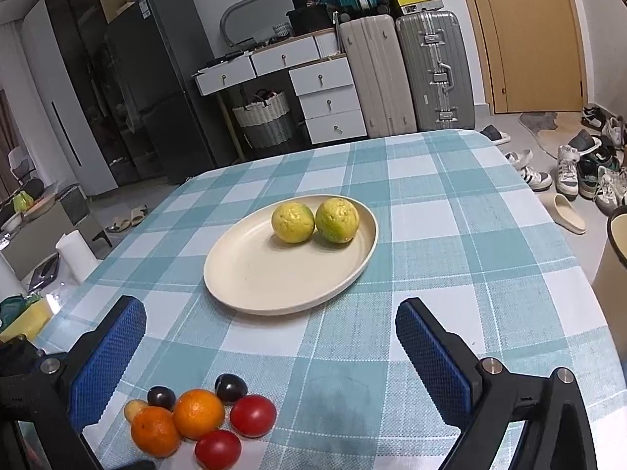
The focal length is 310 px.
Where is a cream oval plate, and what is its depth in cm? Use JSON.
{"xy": [257, 281], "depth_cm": 32.8}
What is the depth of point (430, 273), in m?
0.255
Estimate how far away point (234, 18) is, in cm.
192.9
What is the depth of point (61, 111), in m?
2.616
